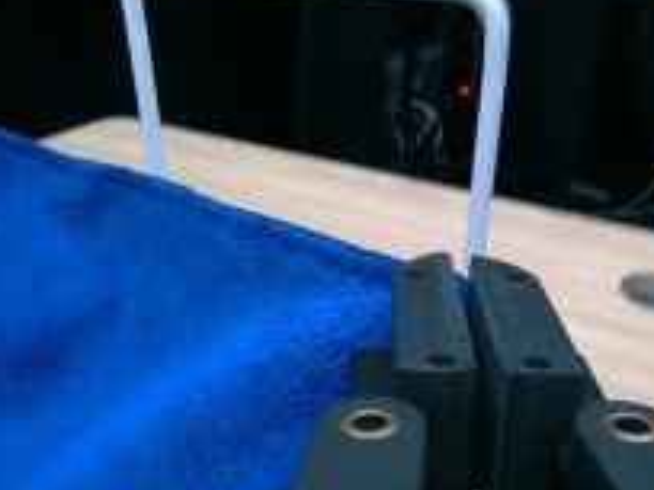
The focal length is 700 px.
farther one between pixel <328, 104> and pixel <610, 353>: Pixel <328, 104>
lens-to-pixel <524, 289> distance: 0.1 meters
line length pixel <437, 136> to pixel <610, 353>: 1.7 meters
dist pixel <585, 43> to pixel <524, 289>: 1.5 meters
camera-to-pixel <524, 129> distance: 1.8 meters
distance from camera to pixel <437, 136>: 2.0 meters
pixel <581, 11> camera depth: 1.5 meters
